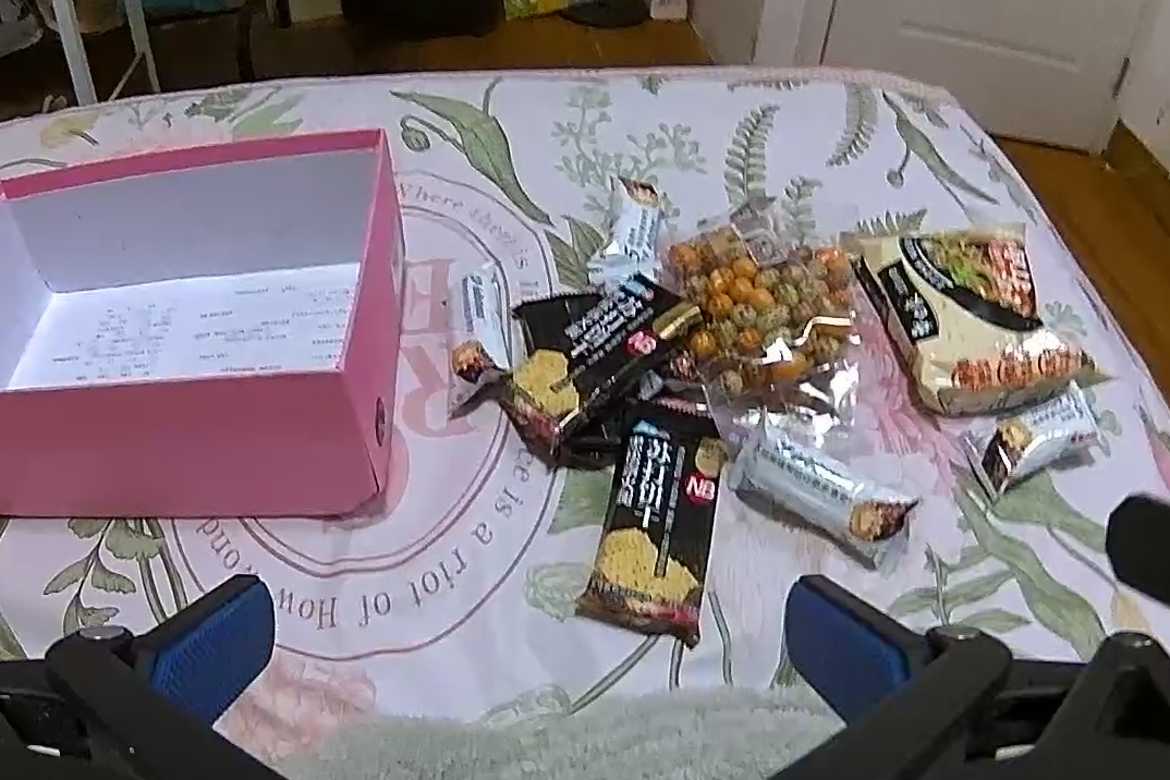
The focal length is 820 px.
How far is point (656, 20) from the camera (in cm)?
188.6
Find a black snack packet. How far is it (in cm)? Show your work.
Position in the image: (648, 577)
Edges: (609, 508), (710, 534)
Apparent size = sqrt((710 - 609)^2 + (534 - 508)^2) = 104 px
Actual size: about 5.3 cm
Distance from the camera = focal length * actual size / apparent size = 820 * 5.3 / 104 = 41.8 cm
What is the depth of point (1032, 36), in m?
1.403
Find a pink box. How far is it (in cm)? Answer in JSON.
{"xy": [170, 331], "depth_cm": 51.5}
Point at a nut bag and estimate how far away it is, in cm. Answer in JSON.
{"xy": [957, 297], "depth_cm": 46.7}
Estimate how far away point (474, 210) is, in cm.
59.6
